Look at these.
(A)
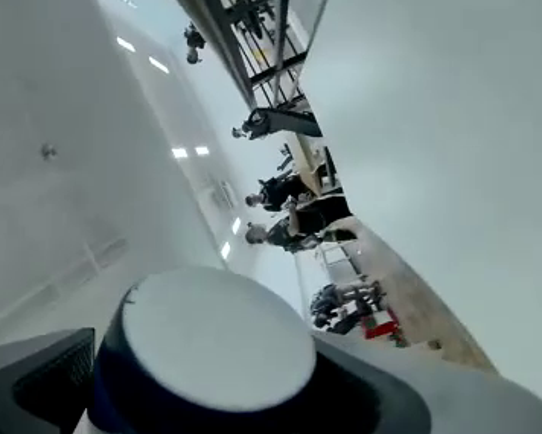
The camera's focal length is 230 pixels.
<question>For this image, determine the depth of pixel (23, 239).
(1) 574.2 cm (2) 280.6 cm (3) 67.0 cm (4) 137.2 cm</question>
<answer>(4)</answer>
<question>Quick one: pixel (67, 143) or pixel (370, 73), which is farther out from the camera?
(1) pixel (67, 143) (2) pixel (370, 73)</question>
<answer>(1)</answer>
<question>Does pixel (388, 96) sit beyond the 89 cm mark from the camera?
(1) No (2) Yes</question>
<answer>(1)</answer>
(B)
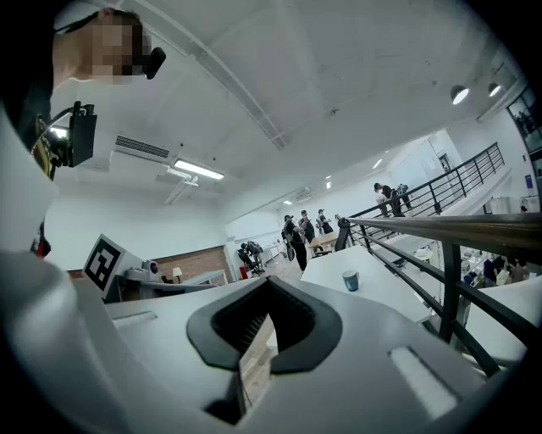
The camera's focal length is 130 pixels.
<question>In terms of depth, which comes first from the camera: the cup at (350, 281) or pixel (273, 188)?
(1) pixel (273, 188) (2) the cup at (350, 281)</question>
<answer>(2)</answer>
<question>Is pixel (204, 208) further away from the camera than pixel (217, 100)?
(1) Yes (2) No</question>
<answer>(1)</answer>
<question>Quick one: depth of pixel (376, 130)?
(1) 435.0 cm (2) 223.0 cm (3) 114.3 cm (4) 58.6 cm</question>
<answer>(2)</answer>
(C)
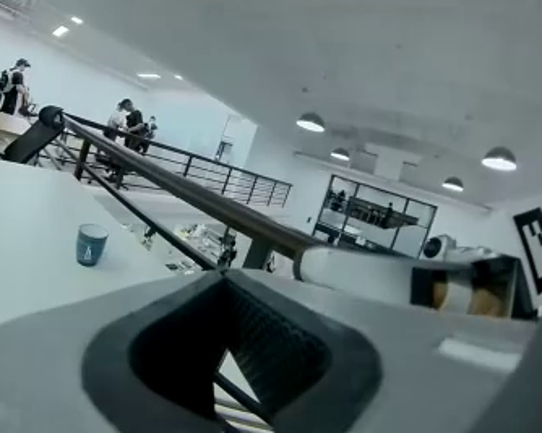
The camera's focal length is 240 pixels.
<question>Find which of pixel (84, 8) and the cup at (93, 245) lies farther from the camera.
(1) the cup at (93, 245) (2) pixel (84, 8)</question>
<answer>(2)</answer>
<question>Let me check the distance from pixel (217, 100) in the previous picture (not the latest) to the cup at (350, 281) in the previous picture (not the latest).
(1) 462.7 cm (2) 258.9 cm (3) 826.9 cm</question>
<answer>(2)</answer>
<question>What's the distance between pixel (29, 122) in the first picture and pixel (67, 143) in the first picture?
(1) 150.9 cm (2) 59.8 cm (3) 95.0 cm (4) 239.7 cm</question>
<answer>(2)</answer>
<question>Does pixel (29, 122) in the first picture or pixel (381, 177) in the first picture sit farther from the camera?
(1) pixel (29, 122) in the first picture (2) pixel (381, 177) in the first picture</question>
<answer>(1)</answer>
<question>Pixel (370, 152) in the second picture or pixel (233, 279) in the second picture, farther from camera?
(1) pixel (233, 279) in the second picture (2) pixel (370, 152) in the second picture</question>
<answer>(1)</answer>
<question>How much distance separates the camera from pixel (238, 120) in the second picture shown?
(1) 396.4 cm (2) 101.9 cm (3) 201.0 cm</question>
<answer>(3)</answer>
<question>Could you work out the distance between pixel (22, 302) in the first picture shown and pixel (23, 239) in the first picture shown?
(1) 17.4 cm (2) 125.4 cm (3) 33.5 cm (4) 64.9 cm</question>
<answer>(4)</answer>
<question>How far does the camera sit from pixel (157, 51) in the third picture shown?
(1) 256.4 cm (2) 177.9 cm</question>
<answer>(1)</answer>
